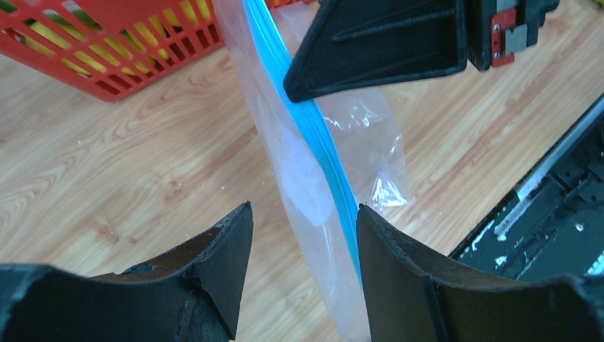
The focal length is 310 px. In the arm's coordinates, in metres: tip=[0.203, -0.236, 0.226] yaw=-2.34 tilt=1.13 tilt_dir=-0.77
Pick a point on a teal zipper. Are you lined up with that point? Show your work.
Teal zipper: pixel (276, 58)
Going straight down, the gripper lands at: (303, 233)
Gap right in the picture: about -0.014 m
Gap up in the picture: about 0.071 m
Picture right, in the arm's axes = (cos(yaw), sin(yaw)) = (cos(-2.34), sin(-2.34)) = (-0.696, -0.718)
Picture up, in the arm's axes = (-sin(yaw), cos(yaw)) = (0.718, -0.696)
Move = gap right * picture right + gap up * picture up = -0.014 * (-0.696, -0.718) + 0.071 * (0.718, -0.696) = (0.061, -0.039) m
New position = tip + move = (0.203, -0.236) + (0.061, -0.039) = (0.264, -0.275) m
Distance to move = sqrt(0.061^2 + (-0.039)^2) = 0.072 m
Lined up (within 0.02 m)? 0.072 >= 0.02, so no
